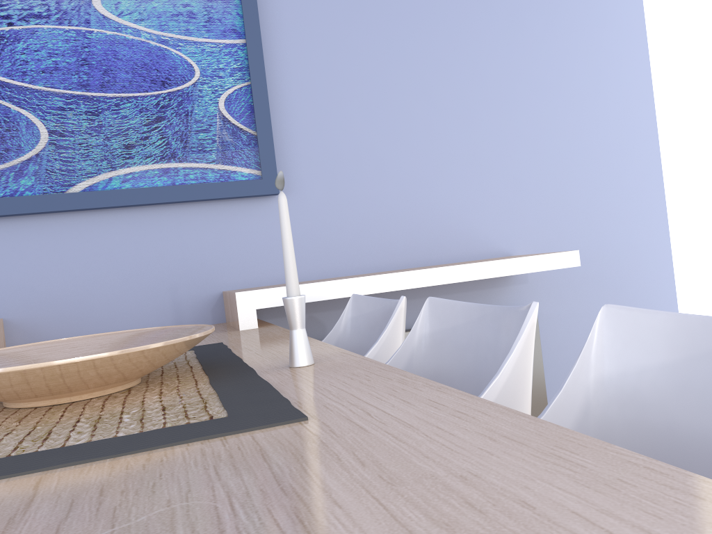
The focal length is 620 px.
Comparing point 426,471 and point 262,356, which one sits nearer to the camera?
point 426,471

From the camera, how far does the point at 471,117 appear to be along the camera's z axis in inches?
108

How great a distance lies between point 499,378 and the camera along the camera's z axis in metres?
0.97

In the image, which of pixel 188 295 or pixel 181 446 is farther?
pixel 188 295

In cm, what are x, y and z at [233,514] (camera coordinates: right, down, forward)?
(-9, 18, 44)

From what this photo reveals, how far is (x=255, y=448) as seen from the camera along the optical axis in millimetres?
601

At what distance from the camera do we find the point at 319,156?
253cm

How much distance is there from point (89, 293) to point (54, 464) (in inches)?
69.9

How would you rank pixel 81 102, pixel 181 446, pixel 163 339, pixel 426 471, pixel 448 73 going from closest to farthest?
pixel 426 471, pixel 181 446, pixel 163 339, pixel 81 102, pixel 448 73

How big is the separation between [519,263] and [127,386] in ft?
5.20

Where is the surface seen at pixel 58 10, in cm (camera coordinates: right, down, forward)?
(-106, -91, 219)

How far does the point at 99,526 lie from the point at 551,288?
263 cm

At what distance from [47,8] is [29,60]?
20cm

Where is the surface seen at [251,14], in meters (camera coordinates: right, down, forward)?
(-0.41, -0.98, 2.39)

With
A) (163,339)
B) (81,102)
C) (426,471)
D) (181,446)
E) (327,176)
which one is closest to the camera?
(426,471)

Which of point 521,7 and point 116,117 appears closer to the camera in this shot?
point 116,117

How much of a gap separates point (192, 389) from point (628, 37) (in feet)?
9.50

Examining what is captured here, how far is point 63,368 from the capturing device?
0.85 meters

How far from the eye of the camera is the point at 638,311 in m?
0.80

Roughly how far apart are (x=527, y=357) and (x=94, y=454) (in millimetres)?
650

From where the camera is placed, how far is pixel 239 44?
238 cm

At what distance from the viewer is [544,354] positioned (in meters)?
2.81

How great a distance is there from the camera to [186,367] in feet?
4.04
